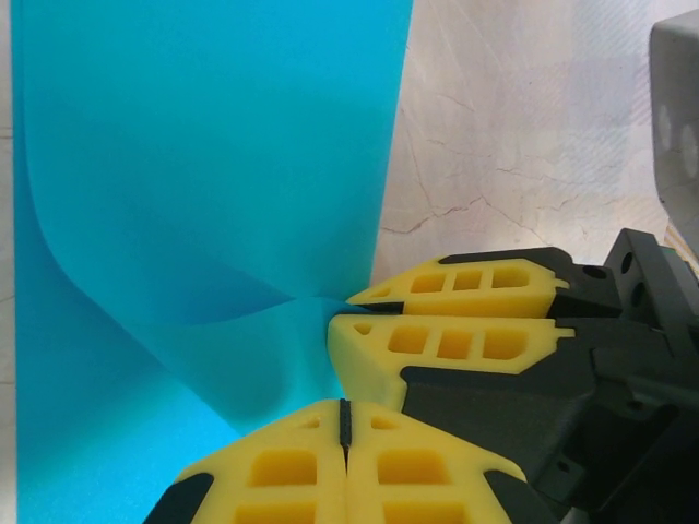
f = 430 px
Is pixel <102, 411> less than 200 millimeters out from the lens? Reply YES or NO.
YES.

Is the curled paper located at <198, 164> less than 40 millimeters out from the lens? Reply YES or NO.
NO.

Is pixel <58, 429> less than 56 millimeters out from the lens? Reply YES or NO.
NO.

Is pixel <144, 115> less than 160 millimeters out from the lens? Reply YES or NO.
YES.

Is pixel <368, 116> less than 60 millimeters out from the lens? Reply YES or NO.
NO.

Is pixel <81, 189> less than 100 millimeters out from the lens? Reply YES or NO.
YES.

